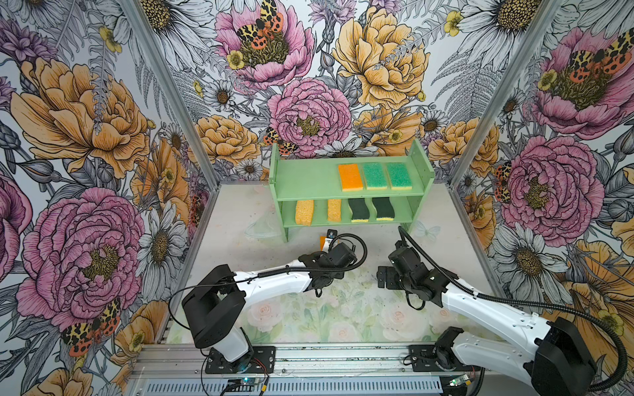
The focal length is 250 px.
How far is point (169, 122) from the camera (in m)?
0.933
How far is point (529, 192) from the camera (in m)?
0.830
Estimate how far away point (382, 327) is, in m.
0.814
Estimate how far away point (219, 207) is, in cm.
115.0
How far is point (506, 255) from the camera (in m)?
0.933
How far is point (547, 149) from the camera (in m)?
0.762
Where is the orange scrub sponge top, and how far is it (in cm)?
(351, 180), 84.2 cm
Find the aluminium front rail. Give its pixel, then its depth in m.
(308, 359), 0.765 m
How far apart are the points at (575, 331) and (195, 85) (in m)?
1.220
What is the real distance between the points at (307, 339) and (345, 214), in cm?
44.3
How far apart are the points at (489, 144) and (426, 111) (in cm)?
29.6
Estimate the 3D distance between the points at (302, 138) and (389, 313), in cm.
77.5
